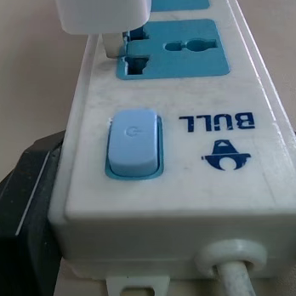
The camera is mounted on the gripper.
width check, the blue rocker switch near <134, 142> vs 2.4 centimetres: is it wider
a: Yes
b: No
b
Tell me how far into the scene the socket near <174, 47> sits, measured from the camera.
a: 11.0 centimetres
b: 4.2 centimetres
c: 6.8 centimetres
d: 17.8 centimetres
a
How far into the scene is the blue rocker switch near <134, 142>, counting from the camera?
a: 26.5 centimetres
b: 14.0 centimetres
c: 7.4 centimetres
c
